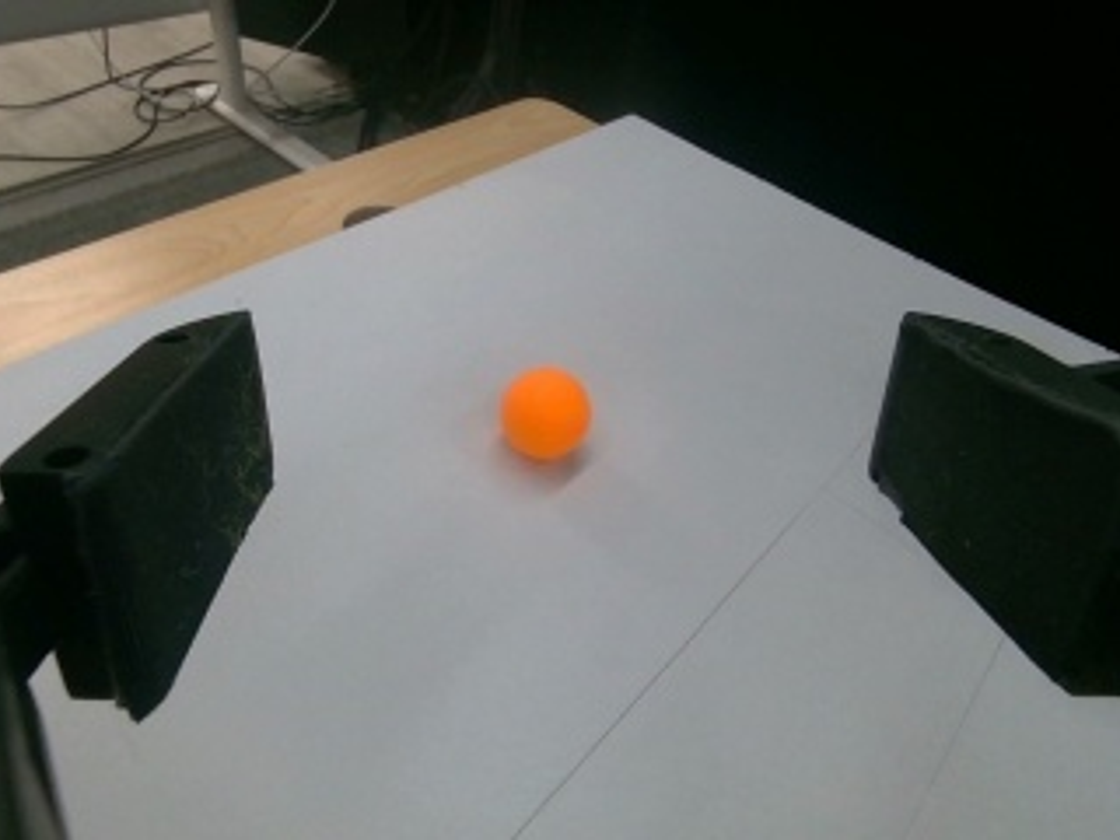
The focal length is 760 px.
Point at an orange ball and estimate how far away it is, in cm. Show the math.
Pixel: (547, 404)
Edge pixels: (546, 369), (546, 460)
Span in pixels = 460 - 369 = 91 px
Actual span ~ 3.9 cm
Distance = focal length * actual span / span in pixels = 760 * 3.9 / 91 = 32.6 cm
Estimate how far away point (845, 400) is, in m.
0.404
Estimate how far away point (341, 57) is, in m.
1.852
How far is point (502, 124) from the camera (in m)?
0.633
